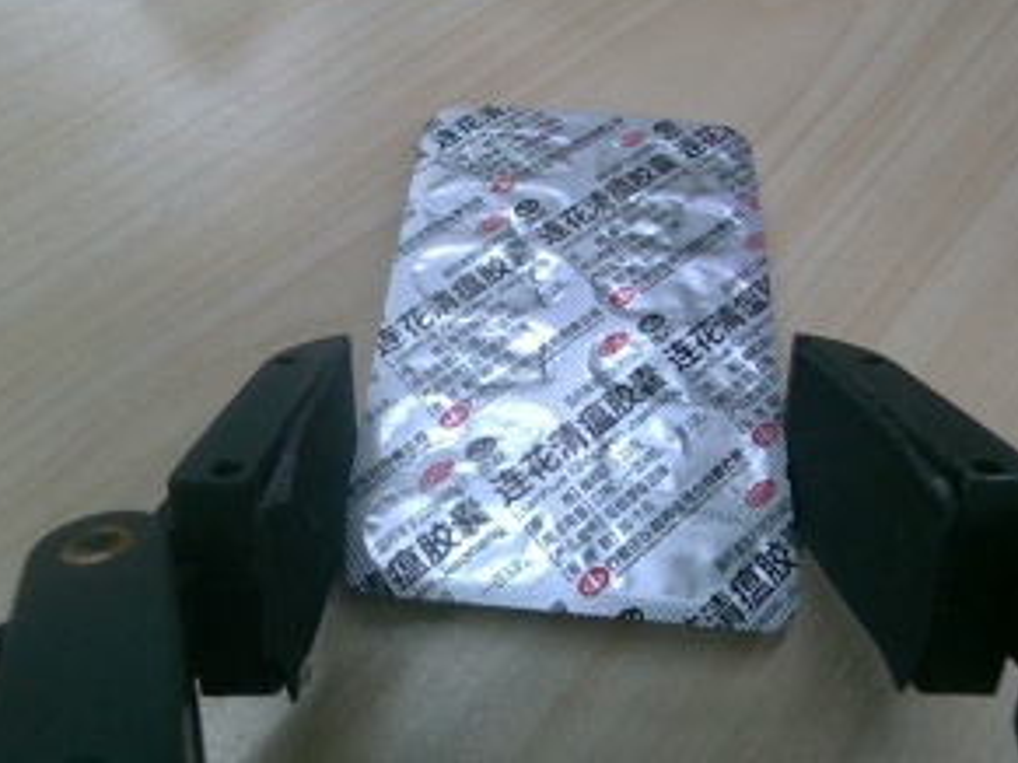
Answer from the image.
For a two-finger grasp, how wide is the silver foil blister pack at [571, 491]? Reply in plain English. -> The real-world width of the silver foil blister pack at [571, 491] is close to 5.0 cm.
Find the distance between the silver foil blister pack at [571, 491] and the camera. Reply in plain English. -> The range from the camera to the silver foil blister pack at [571, 491] is 8.7 cm.
